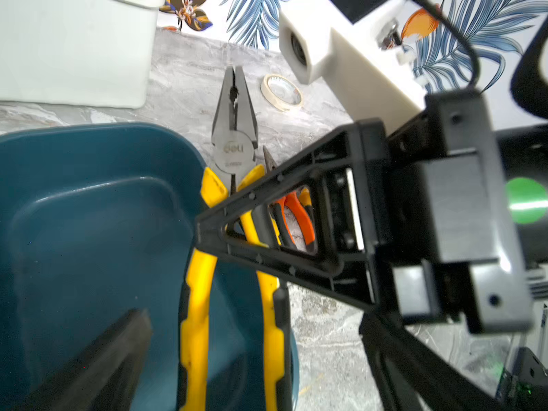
| Euclidean the point at x=167, y=356–the storage box at x=73, y=231 (centimeters) | 12.5 |
| the point at x=355, y=396 depth beyond the point at x=167, y=356 (centimeters) | 6.3 |
| the point at x=398, y=338 / the point at x=355, y=396 distance (centimeters) | 20.7 |
